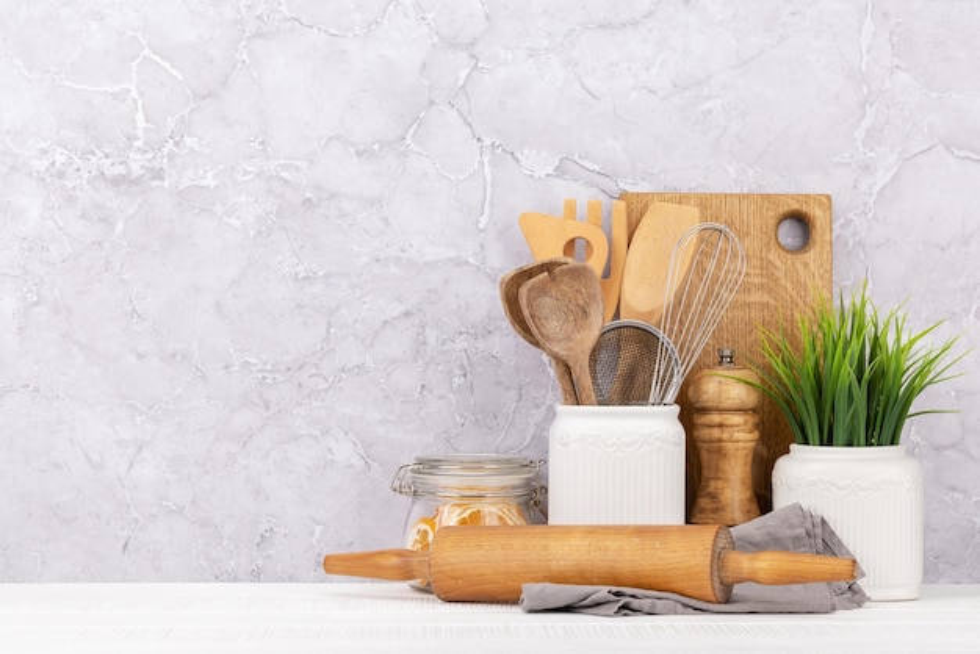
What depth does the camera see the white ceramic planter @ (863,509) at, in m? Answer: ~1.60 m
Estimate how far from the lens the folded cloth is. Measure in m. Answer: ~1.53 m
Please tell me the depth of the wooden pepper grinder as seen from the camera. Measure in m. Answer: ~1.65 m
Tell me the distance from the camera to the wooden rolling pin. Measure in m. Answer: ~1.52 m
